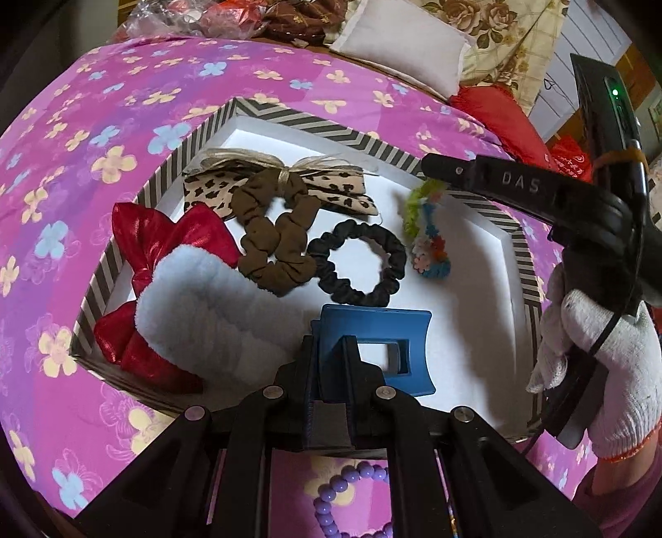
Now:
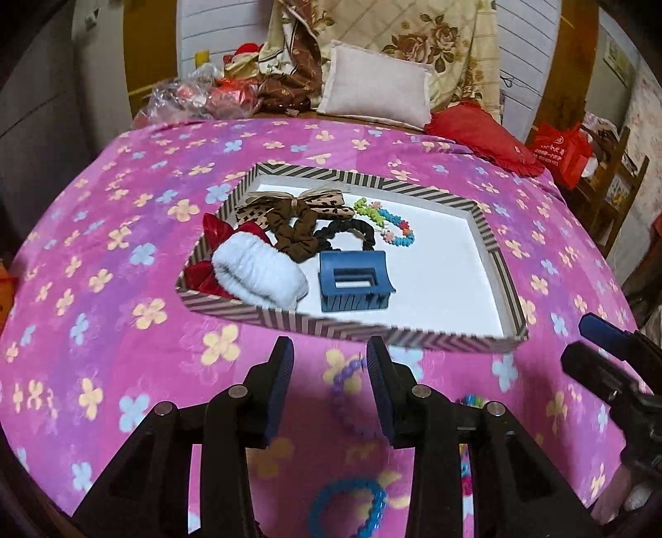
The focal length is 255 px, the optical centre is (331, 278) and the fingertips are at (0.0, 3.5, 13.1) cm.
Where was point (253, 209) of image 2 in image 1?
[213, 177]
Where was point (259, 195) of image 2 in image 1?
[227, 155]
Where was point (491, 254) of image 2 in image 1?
[527, 306]
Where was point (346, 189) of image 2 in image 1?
[370, 167]
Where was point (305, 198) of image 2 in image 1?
[303, 171]
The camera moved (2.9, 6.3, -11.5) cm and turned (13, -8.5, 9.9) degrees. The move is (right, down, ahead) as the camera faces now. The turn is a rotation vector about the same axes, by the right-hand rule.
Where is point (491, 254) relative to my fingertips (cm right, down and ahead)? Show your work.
Match in image 1: (527, 306)
Lens distortion: too large to triangulate
Depth ≈ 27.6 cm
Right of the camera ≈ 20.2 cm
Down from the camera ≈ -3.0 cm
From the fingertips = (right, down, depth) − fingertips = (20.2, -3.0, 27.6) − (0.0, 3.5, 13.1) = (20.2, -6.5, 14.5) cm
Between the fingers? no
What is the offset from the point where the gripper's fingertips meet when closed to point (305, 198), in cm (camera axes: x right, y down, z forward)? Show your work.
Match in image 1: (303, 171)
Lens distortion: small
Corrected for the turn = (303, 171) rotated by (-13, 8.5, -9.9) degrees = (330, 237)
Disparity in y = 237 − 198 = 39 px
Pixels from centre = 237 − 278 = -41 px
Depth = (focal length × move down − pixels from centre × move ahead) / disparity = (255 × 6.3 − (-41) × (-11.5)) / 39 = (1606.5 − 471.5) / 39 = 1135 / 39 = 29.1 cm
Right of the camera ≈ -3.1 cm
Down from the camera ≈ -9.6 cm
From the fingertips = (right, down, depth) − fingertips = (-3.1, -9.6, 29.1) − (0.0, 3.5, 13.1) = (-3.1, -13.1, 16.0) cm
Between the fingers? no
